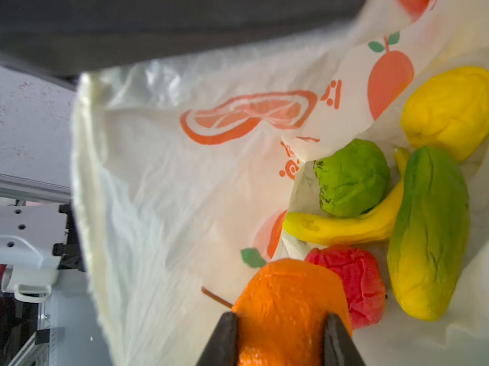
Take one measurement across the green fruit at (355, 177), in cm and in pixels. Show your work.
Actual span ≈ 6.6 cm
Edges: (319, 197), (386, 161)
Span in the image = √((386 - 319)² + (197 - 161)²) = 76 px
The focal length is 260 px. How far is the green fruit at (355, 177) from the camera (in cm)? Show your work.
Distance = focal length · actual span / span in the image = 260 · 6.6 / 76 = 22.6 cm
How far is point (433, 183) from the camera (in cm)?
18.7
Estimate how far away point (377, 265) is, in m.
0.221
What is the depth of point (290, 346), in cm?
7.7
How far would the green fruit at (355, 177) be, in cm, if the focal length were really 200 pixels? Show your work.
Distance = focal length · actual span / span in the image = 200 · 6.6 / 76 = 17.4 cm
